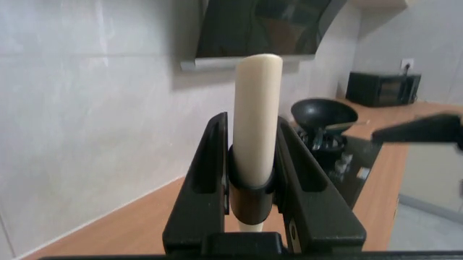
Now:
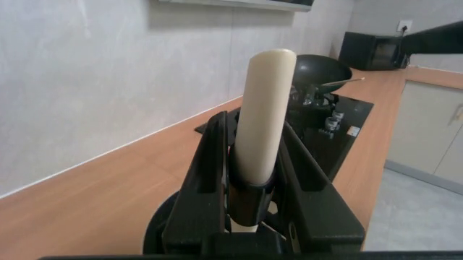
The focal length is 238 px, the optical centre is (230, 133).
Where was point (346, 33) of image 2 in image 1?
[351, 74]
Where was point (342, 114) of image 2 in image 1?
[351, 156]
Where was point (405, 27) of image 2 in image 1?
[408, 64]
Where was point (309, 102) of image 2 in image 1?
[318, 146]
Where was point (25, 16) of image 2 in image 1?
[79, 93]
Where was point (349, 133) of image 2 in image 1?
[359, 175]
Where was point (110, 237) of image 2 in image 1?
out of view
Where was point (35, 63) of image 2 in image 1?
[82, 127]
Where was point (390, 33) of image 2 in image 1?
[393, 71]
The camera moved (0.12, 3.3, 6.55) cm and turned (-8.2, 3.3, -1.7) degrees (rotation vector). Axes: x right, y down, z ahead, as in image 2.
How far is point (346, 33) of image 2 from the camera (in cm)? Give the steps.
Match in image 1: (351, 74)
Lens distortion: small
Without the rotation = (351, 74) rotated by (8.2, -3.3, 1.7) degrees = (341, 42)
Shift in y = 42 − 33 = 9 px, too small to triangulate
Estimated depth ≈ 149.8 cm
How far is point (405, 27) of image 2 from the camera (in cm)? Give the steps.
Match in image 1: (408, 64)
Lens distortion: small
Without the rotation = (408, 64) rotated by (8.2, -3.3, 1.7) degrees = (398, 34)
Shift in x = 398 − 405 = -7 px, too small to triangulate
Estimated depth ≈ 154.1 cm
